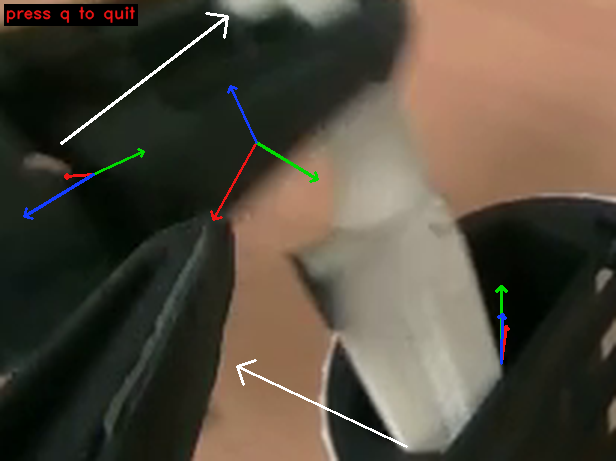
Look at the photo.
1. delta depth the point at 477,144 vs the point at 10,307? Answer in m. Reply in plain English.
Looks like 0.485 m.
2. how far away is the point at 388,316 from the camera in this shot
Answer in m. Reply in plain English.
Approximately 0.278 m.
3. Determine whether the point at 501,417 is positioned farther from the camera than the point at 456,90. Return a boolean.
False
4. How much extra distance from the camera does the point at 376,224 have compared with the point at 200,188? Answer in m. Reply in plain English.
0.056 m behind.
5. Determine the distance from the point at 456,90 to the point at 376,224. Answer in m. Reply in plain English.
Somewhere around 0.493 m.
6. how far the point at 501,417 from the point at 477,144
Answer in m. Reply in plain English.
Somewhere around 0.403 m.
